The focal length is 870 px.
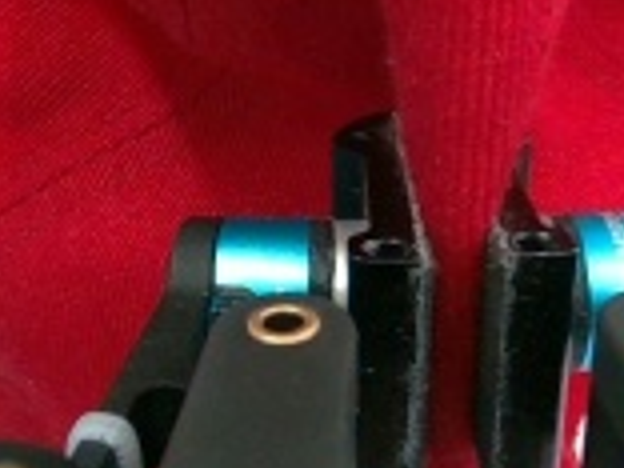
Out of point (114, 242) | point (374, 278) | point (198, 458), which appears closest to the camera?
point (198, 458)

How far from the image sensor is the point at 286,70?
0.359 ft

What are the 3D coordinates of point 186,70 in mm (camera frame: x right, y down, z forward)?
(-17, -22, 116)

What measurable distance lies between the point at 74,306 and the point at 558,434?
0.061m

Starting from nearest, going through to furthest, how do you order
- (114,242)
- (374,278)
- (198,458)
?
(198,458) → (374,278) → (114,242)

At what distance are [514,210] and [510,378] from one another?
0.057ft

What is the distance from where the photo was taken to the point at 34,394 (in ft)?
0.393

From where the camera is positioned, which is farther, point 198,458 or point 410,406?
point 410,406

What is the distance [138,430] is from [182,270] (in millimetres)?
18

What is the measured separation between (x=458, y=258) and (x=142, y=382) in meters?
0.036

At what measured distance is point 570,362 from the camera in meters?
0.090

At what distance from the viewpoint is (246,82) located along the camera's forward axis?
0.116 meters

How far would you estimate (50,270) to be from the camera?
11.3 centimetres

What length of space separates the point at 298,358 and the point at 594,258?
3.5 cm

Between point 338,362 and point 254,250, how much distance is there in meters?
0.022

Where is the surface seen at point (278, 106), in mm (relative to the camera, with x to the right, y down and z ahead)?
(-5, -17, 117)

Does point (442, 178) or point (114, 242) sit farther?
point (114, 242)

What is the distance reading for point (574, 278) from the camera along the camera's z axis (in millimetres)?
85

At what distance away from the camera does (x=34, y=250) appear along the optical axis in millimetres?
114

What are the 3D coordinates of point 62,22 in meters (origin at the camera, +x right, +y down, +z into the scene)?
(-0.034, -0.029, 0.118)

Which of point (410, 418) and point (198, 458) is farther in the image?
point (410, 418)

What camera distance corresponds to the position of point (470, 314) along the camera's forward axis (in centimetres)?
9.3

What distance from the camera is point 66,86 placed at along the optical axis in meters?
0.117
